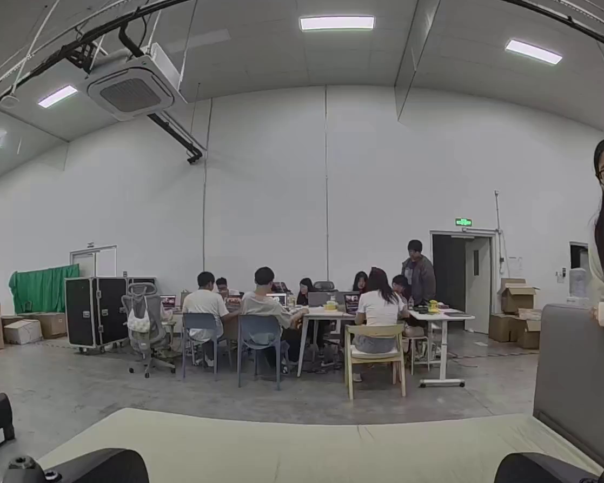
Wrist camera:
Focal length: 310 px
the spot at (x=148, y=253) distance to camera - 6.4 m
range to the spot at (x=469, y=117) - 6.1 m
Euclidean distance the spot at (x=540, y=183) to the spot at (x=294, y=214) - 5.7 m
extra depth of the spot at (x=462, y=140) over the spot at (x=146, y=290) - 2.5 m
